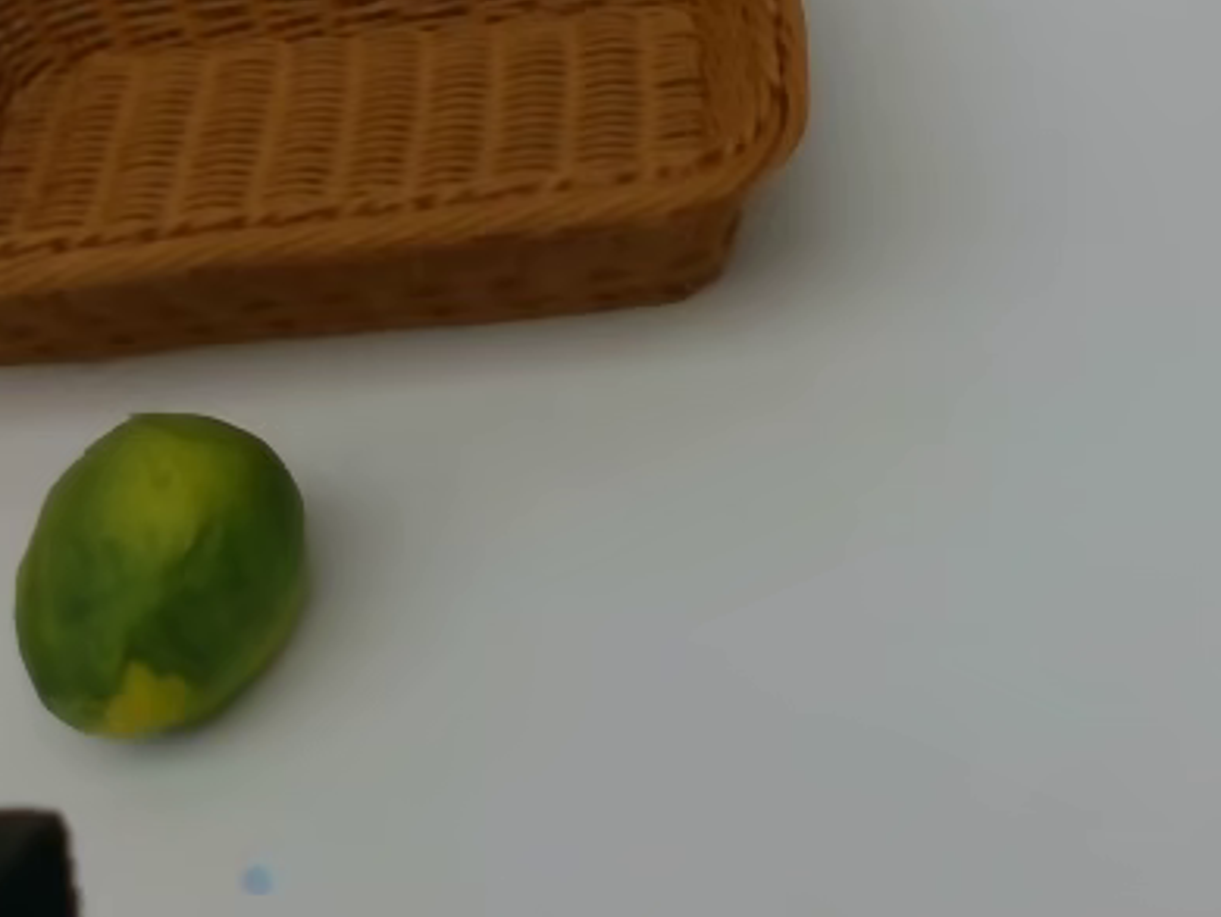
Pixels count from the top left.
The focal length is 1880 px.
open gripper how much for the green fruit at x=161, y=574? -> 0.07 m.
